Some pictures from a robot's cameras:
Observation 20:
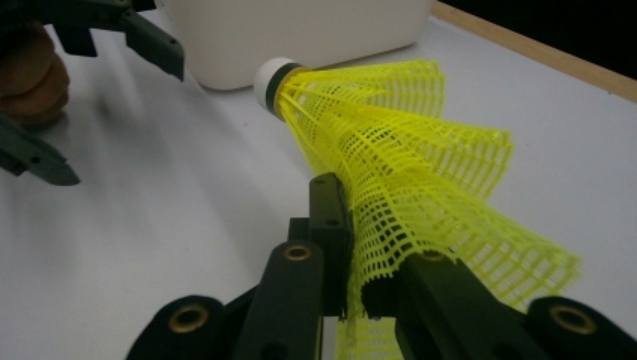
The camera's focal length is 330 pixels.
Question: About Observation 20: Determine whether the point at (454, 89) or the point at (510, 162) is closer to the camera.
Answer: the point at (510, 162)

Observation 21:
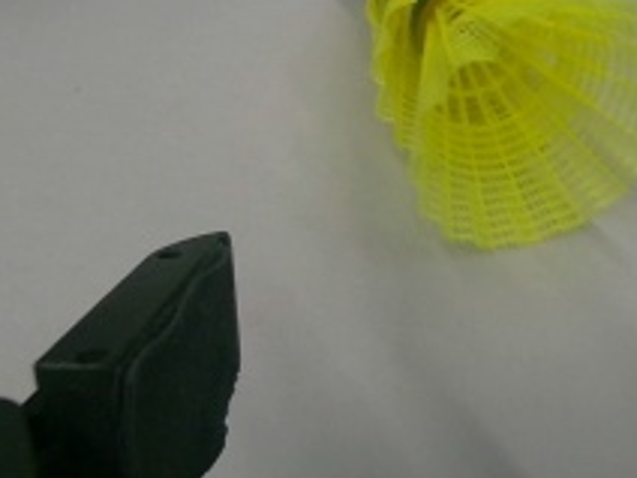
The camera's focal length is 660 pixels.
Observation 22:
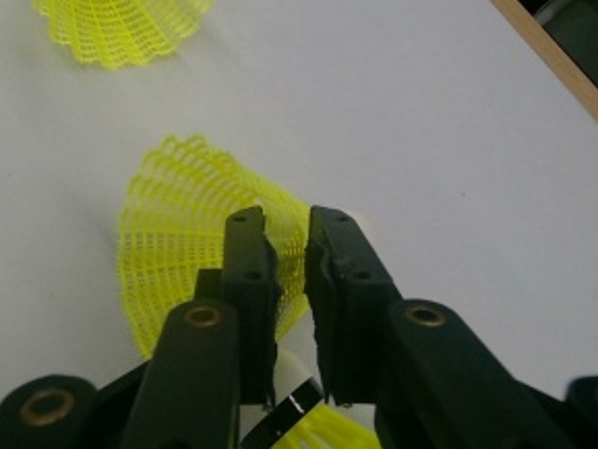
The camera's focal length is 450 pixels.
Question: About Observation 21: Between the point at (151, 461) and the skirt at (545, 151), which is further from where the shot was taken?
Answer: the skirt at (545, 151)

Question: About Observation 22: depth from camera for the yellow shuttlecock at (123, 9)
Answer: 16 centimetres

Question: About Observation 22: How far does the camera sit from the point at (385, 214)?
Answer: 19 centimetres

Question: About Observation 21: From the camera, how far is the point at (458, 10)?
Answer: 16 centimetres

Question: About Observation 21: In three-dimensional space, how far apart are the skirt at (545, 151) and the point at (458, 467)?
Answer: 8 centimetres

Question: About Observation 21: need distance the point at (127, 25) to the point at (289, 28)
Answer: 5 centimetres

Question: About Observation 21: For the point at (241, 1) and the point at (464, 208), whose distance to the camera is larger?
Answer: the point at (241, 1)

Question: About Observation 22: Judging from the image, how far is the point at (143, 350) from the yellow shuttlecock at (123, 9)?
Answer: 13 centimetres

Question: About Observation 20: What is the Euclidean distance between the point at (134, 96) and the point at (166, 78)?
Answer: 3 centimetres

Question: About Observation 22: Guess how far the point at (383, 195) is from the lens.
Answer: 20 centimetres

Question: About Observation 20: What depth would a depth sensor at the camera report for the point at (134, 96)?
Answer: 27 centimetres

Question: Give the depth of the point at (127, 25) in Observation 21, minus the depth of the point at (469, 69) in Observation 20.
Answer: -9 centimetres

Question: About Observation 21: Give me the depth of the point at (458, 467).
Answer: 13 centimetres

